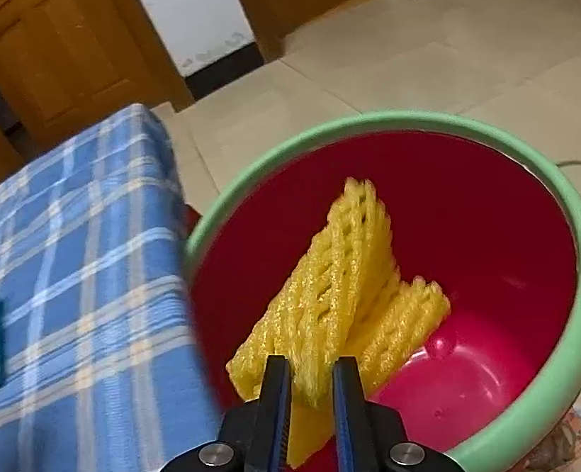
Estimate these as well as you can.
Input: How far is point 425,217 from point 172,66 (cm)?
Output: roughly 169.5 cm
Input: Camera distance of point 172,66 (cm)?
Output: It's roughly 173.1 cm from the lens.
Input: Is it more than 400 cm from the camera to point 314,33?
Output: no
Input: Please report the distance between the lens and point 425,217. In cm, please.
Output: 31.7 cm from the camera.
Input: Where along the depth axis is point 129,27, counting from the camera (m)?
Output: It's roughly 1.666 m from the lens.
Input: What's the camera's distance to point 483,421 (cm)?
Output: Close to 33.1 cm.
